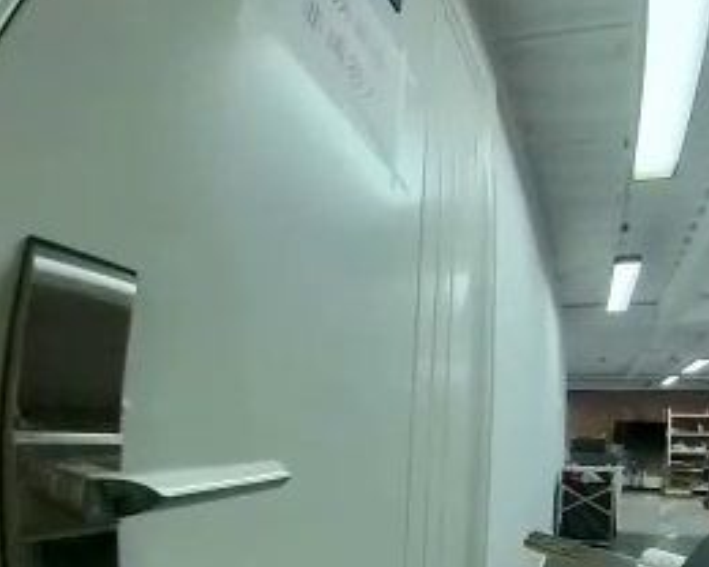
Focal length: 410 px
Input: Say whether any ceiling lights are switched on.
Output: Yes, several bright lights are glowing on the ceiling.
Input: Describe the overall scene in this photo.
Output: A pale door or panel with a metal lever and a dark glossy plate fills most of the view, with a sheet of paper stuck near the top. To the right, a large room stretches back under a white ceiling, with shelving and other items at the far end.
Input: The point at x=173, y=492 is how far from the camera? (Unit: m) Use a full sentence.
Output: The image puts the point at x=173, y=492 at a depth of 0.19 m.
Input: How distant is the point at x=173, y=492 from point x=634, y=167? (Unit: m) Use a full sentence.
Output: Going straight from point x=634, y=167 to the point at x=173, y=492 covers 1.92 m.
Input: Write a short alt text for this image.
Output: Close view of a pale door with a lever handle, beside a large indoor workspace.
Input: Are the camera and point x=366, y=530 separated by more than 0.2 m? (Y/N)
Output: Y
